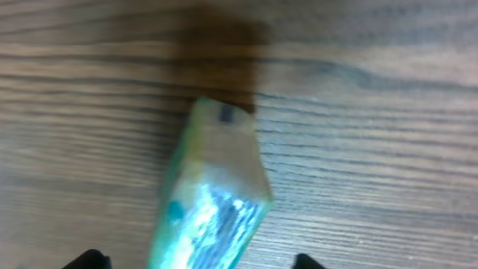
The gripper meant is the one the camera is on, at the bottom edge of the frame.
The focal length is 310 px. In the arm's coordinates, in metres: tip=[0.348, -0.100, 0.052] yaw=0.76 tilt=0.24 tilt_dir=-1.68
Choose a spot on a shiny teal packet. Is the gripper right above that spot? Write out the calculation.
Shiny teal packet: pixel (206, 209)
Spot straight below the gripper: (198, 253)
Error right in the image ≈ 0.002 m
Error up in the image ≈ 0.016 m
Image right, in the arm's axes = (cos(yaw), sin(yaw)) = (cos(0.76), sin(0.76)) = (0.725, 0.689)
Image up, in the arm's axes = (-sin(yaw), cos(yaw)) = (-0.689, 0.725)
Move = error right × image right + error up × image up = 0.002 × (0.725, 0.689) + 0.016 × (-0.689, 0.725) = (-0.010, 0.013) m
Goal = tip + move = (0.348, -0.100) + (-0.010, 0.013) = (0.338, -0.087) m
Length of the move = √((-0.010)² + 0.013²) = 0.016 m
Lined up (within 0.02 m)? 0.016 < 0.02, so yes
